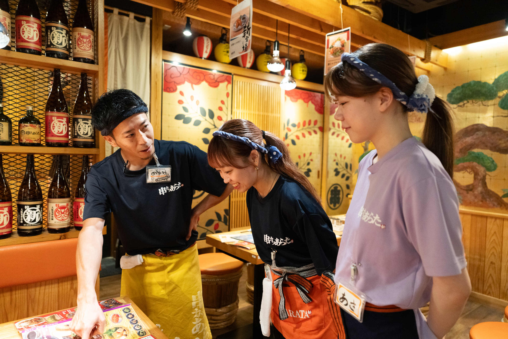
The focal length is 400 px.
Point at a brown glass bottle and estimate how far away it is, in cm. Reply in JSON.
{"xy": [30, 203], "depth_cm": 177.3}
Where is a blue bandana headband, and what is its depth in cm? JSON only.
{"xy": [410, 102], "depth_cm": 102.7}
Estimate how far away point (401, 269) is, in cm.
101.2
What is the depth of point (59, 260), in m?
1.80
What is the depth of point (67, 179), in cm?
200.2
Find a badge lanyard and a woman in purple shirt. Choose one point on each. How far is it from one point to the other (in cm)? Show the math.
Badge lanyard: at (350, 296), depth ≈ 109.8 cm
Woman in purple shirt: at (398, 202), depth ≈ 98.7 cm
Difference in the image plane ≈ 28.1 cm
Depth difference = 109.8 − 98.7 = 11.1 cm
Distance = √(difference in the image plane² + depth difference²) = √(28.1² + 11.1²) = 30.2 cm
